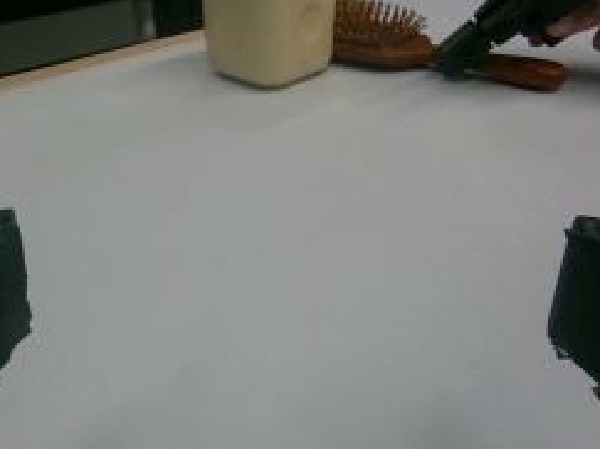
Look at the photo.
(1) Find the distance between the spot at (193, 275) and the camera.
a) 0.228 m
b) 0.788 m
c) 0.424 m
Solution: a) 0.228 m
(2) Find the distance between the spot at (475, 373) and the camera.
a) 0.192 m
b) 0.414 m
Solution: a) 0.192 m
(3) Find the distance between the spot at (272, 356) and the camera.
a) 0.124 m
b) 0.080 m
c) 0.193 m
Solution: c) 0.193 m
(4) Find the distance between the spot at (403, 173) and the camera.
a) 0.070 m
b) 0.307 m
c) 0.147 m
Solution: b) 0.307 m
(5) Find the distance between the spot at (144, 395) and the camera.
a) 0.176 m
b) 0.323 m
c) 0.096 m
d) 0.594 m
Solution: a) 0.176 m
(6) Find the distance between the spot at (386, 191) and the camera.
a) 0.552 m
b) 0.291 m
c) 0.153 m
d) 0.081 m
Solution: b) 0.291 m
